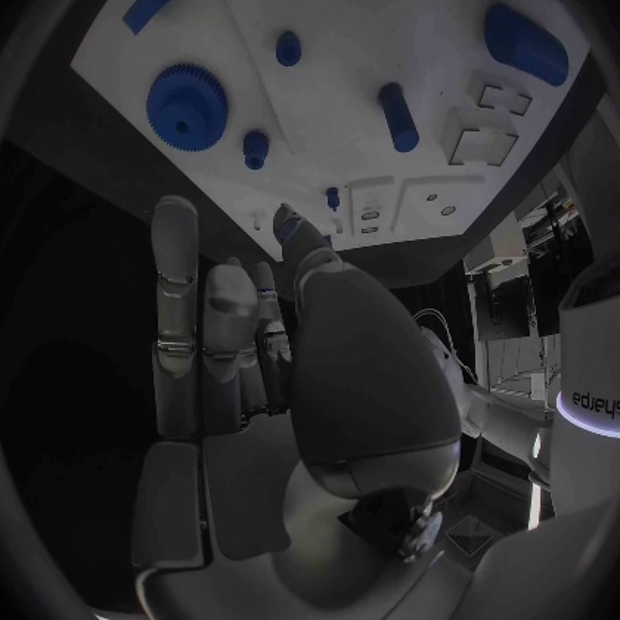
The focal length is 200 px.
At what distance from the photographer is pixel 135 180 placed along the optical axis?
0.148m

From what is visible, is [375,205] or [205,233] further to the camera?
[205,233]

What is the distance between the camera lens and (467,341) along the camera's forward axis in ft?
4.086

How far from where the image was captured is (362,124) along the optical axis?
12.1 cm

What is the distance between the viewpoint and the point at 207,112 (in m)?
0.096

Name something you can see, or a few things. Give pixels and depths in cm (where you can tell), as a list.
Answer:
- round blue toothed gear [186,101]: 8.2 cm
- small blue round peg [288,50]

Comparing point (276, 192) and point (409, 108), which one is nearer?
point (409, 108)

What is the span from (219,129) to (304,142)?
68 mm

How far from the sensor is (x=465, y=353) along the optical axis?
48.40 inches

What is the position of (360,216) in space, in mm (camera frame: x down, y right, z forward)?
(-101, 70, 252)

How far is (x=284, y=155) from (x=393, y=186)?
12.4 centimetres

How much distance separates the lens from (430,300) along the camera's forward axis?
139.1 cm

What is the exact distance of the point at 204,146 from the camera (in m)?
0.121

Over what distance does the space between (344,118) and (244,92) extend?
0.075 meters

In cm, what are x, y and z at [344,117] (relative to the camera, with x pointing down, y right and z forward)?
(-11.1, 2.6, 11.5)

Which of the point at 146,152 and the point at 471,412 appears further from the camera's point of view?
the point at 471,412

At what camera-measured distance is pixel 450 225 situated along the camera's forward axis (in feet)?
0.898
